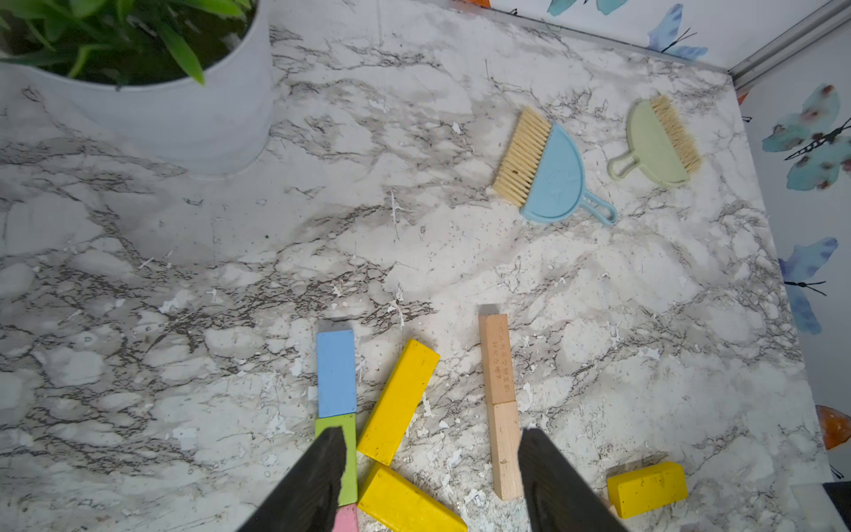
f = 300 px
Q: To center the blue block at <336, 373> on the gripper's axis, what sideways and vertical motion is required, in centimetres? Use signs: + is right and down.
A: (-7.3, 8.4)
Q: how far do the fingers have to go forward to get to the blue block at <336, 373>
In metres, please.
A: 0.113
